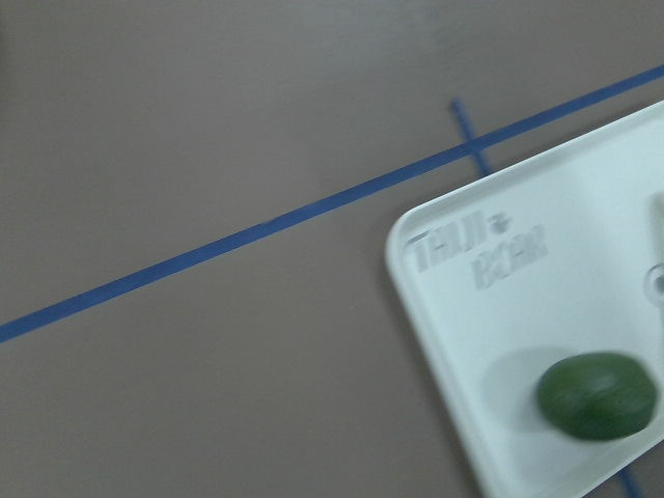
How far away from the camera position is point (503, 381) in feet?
1.099

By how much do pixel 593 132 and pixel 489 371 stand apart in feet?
0.675

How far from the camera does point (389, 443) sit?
0.312 m

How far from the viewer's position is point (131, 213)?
0.308 m

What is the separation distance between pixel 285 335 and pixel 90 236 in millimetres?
137

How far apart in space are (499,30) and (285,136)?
0.204 m

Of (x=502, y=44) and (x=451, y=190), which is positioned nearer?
(x=451, y=190)

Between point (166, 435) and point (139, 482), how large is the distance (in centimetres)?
2.9

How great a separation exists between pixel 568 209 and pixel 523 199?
38mm

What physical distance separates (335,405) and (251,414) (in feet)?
0.175

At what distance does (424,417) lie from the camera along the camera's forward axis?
320 millimetres

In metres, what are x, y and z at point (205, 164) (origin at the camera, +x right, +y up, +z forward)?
(-0.085, 0.059, 0.325)

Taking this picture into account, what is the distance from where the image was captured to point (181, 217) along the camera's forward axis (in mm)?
314

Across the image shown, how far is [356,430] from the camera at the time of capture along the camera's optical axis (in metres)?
0.310

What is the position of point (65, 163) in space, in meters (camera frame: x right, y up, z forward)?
(-0.170, 0.056, 0.307)

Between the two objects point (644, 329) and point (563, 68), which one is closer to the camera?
point (644, 329)

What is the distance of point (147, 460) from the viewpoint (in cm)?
28.2

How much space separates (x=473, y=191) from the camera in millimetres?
354

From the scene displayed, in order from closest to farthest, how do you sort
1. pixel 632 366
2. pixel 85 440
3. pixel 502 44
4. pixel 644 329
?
pixel 85 440
pixel 632 366
pixel 644 329
pixel 502 44

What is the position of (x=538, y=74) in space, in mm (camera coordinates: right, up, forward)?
(168, 145, 393)

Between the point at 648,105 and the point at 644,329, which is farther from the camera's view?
the point at 648,105

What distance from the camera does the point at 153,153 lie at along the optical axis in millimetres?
319

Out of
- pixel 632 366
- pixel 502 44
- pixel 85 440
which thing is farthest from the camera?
pixel 502 44
